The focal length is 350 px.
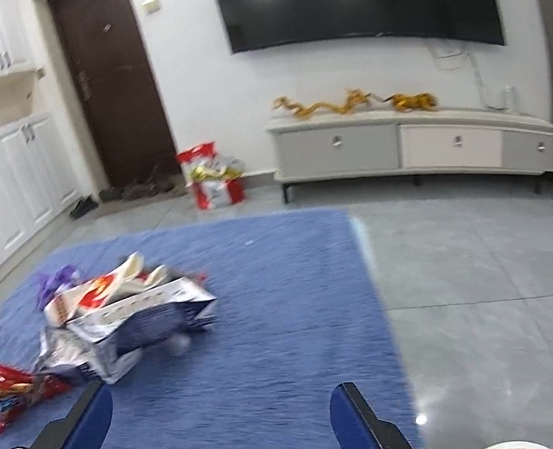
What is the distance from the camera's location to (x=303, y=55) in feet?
5.599

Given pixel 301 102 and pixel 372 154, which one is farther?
pixel 301 102

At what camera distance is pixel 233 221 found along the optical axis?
52.6 centimetres

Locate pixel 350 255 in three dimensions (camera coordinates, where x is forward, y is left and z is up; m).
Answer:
(0.387, -0.085, -0.033)

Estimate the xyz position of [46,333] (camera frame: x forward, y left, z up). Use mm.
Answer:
(302, 250, -110)

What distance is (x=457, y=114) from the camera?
5.143 feet

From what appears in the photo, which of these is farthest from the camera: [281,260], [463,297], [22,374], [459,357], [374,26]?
[374,26]

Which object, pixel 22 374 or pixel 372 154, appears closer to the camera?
pixel 22 374

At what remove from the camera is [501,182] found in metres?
1.727

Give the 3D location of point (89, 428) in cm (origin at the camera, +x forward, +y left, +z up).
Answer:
(7.4, 5.2, -5.6)

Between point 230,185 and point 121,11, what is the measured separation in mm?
1770

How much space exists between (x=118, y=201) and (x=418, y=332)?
7.731ft

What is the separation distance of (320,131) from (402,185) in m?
0.547

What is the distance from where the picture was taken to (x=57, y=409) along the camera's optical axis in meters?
0.236

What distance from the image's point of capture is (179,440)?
0.675ft

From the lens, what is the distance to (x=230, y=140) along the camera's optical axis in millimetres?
1972

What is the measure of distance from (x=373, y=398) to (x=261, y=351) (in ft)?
0.347

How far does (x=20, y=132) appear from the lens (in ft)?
6.469

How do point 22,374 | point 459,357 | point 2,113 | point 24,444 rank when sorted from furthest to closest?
point 2,113 → point 459,357 → point 22,374 → point 24,444

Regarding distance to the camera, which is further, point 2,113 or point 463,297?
point 2,113

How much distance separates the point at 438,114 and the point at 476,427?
143.1cm

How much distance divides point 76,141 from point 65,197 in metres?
0.480

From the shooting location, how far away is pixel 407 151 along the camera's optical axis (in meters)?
1.608
